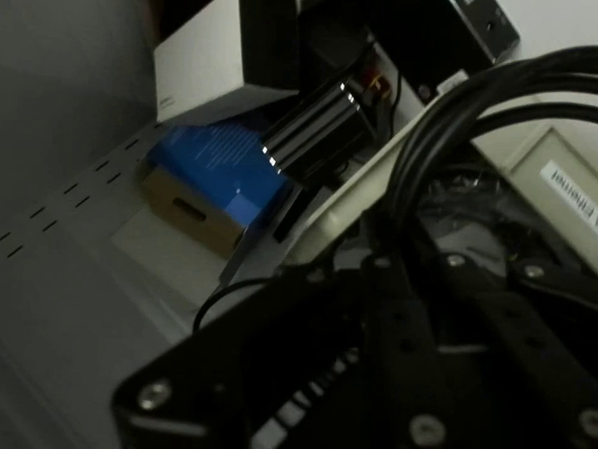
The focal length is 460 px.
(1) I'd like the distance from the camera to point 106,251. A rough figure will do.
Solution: 48 centimetres
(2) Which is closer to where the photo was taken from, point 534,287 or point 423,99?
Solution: Point 534,287
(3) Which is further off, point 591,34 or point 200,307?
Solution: Point 200,307
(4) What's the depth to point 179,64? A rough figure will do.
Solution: 35 centimetres
